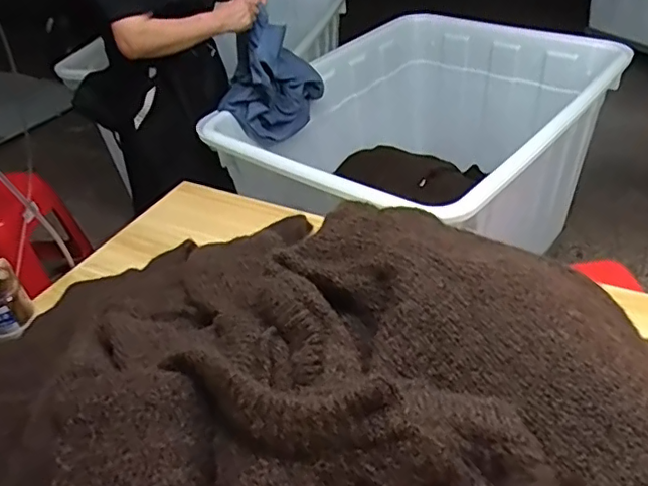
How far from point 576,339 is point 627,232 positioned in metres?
1.851

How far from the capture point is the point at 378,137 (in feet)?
5.722

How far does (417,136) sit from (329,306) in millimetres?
1352

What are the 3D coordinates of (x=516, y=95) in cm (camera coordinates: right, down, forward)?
(57.6, -44.2, 168.3)

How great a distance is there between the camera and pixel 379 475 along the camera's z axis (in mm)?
344

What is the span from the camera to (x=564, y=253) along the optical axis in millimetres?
1924

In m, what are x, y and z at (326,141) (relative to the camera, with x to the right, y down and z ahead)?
(0.008, -0.298, 1.676)

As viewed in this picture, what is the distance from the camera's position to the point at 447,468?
34.6 cm

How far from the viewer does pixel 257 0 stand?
1341mm

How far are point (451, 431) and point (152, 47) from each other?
3.333ft

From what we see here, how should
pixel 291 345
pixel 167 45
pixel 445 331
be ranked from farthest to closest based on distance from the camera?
1. pixel 167 45
2. pixel 291 345
3. pixel 445 331

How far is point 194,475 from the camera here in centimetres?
39.0

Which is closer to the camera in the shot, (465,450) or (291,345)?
(465,450)

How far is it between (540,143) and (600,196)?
4.275ft

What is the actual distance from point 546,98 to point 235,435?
1.536m

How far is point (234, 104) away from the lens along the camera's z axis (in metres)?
1.411

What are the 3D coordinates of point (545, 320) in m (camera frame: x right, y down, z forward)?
(0.165, 0.058, 0.418)

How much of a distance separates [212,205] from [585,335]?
0.862 metres

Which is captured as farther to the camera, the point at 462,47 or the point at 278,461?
the point at 462,47

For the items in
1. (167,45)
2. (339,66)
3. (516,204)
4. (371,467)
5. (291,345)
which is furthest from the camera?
(339,66)

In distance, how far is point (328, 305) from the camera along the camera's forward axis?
512mm

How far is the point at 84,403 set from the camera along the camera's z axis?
412 mm

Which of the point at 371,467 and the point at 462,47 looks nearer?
the point at 371,467
